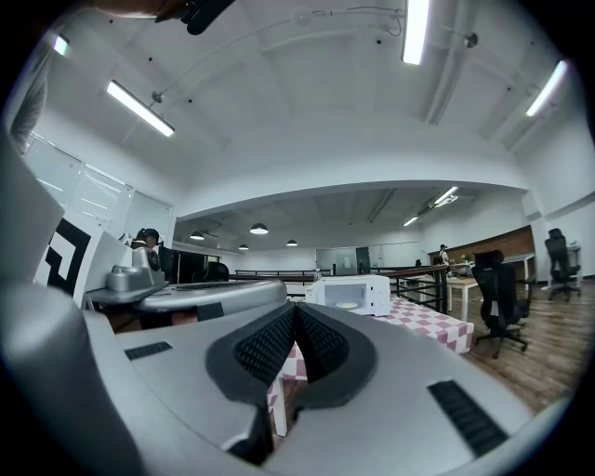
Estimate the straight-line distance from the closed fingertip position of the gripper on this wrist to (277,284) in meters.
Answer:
0.017

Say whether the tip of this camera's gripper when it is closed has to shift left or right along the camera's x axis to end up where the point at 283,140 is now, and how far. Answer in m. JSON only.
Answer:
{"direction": "left", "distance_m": 0.275}

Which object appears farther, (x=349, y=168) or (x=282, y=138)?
(x=282, y=138)

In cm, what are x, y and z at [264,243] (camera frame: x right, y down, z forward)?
(-153.7, 33.9, 614.1)

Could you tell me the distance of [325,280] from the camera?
89.1 centimetres

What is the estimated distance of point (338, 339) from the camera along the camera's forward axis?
64mm

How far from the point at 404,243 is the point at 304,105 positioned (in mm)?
6015

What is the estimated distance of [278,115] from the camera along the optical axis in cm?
212.1

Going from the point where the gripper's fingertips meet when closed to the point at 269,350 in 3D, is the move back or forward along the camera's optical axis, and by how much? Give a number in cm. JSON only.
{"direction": "back", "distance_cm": 3.3}

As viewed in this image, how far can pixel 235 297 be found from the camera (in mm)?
78

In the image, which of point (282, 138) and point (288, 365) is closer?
point (288, 365)

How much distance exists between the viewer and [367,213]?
5.018m

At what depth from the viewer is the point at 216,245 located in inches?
214.28

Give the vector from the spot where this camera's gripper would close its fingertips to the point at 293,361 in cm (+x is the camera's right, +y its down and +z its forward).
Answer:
(-1.3, 39.9, 29.7)

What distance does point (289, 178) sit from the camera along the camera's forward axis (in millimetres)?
2007

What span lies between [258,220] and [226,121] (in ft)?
12.447

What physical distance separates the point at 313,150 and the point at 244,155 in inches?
53.72

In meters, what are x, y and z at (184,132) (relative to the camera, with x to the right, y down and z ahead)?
(-2.339, -2.112, 1.990)

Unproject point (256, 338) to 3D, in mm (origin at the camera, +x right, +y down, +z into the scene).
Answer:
(-24, 58, 66)

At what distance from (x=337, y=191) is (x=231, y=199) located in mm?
1711

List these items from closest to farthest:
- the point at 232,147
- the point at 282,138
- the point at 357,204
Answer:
the point at 282,138 → the point at 232,147 → the point at 357,204

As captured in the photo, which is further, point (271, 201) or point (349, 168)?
point (271, 201)

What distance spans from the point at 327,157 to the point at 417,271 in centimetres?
196.0

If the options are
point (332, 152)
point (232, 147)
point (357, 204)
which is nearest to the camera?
point (332, 152)

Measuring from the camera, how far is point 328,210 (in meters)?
5.005

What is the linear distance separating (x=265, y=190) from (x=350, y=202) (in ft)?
10.647

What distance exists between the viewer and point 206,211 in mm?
2418
